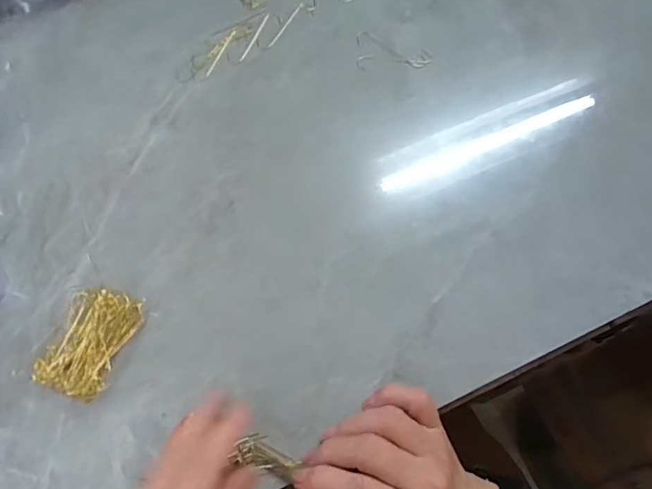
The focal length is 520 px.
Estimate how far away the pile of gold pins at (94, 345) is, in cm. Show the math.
Edge pixels: (119, 290), (58, 393)
Physical size ≈ 8.0 cm
Apparent size = sqrt((119 - 58)^2 + (393 - 290)^2) = 120 px
Distance from the camera = focal length * physical size / apparent size = 520 * 8.0 / 120 = 34.7 cm
